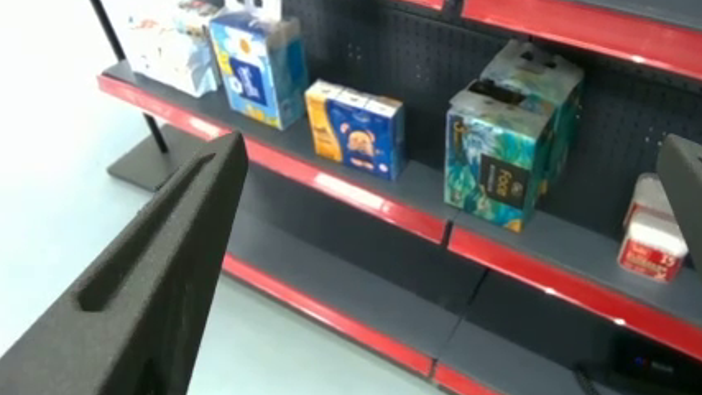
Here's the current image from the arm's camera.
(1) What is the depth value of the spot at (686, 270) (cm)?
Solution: About 73.1 cm.
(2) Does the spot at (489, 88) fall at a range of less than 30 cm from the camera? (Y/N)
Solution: N
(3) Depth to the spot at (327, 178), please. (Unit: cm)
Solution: 91.5 cm.
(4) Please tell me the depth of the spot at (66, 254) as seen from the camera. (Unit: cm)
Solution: Roughly 140.9 cm.
